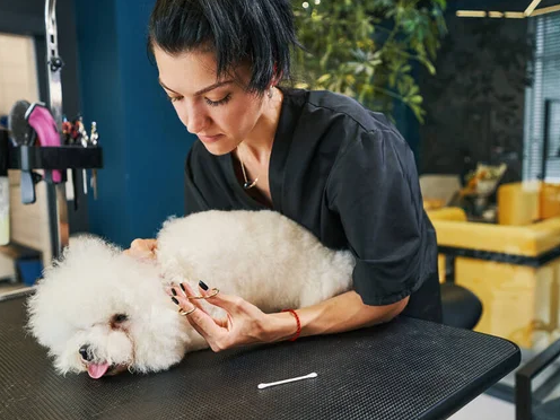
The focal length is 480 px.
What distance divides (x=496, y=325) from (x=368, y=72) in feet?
4.38

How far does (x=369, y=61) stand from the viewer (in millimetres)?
2116

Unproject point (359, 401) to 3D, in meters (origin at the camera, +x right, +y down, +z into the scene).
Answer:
(0.11, 0.27, 0.68)

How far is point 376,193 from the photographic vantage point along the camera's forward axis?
84cm

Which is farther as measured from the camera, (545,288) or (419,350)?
(545,288)

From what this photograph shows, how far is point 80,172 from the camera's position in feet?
4.16

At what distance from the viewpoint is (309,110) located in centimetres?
97

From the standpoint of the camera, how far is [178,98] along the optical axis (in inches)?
32.3

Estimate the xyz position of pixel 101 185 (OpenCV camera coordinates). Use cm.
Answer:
(-90, -12, 239)

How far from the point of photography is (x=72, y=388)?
73 cm

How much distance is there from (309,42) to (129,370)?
6.39 ft

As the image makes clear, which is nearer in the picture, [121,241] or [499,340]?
[499,340]

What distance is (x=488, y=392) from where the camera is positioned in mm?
2184

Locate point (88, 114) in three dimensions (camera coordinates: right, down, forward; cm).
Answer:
(-94, -47, 235)

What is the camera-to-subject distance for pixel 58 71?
1180 mm

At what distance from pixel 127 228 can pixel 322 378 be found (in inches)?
69.8

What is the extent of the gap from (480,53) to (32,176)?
1.96 meters

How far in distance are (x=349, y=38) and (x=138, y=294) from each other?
1920 millimetres

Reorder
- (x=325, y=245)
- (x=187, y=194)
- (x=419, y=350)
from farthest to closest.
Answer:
(x=187, y=194)
(x=325, y=245)
(x=419, y=350)

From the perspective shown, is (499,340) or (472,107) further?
(472,107)

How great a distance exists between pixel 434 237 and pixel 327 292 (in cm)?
32

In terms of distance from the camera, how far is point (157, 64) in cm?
82

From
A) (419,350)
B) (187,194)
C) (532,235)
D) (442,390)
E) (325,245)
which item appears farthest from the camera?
(532,235)
